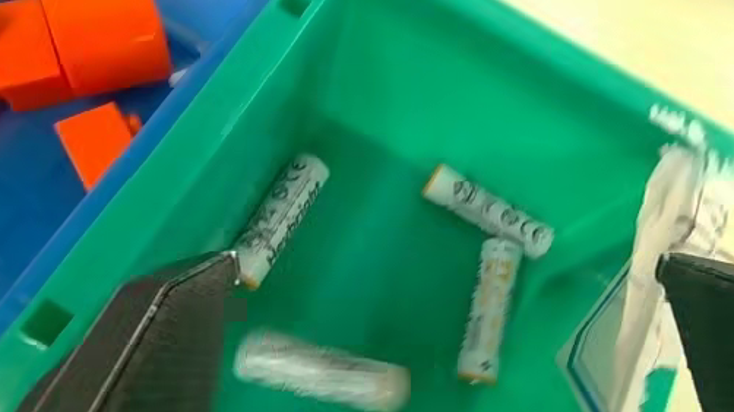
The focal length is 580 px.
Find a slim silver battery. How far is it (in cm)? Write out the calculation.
Pixel: (274, 360)
Edges: (239, 350), (408, 396)
Apparent size = √((408 - 239)² + (396 - 350)²) = 175 px
Real size ≈ 5.7 cm
Depth = focal length · real size / apparent size = 580 · 5.7 / 175 = 18.9 cm
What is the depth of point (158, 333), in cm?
6.7
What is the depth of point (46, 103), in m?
0.186
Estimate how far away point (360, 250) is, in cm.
20.5
